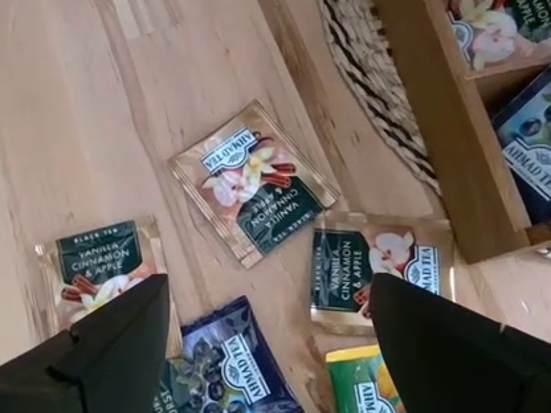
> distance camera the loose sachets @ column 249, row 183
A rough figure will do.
I'd say 24 centimetres.
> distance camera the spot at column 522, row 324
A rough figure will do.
I'd say 23 centimetres.
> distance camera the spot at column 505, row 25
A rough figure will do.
I'd say 23 centimetres.
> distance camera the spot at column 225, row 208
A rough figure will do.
I'd say 24 centimetres.
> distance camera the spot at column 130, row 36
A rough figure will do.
I'd say 26 centimetres.
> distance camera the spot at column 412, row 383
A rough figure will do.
I'd say 9 centimetres.
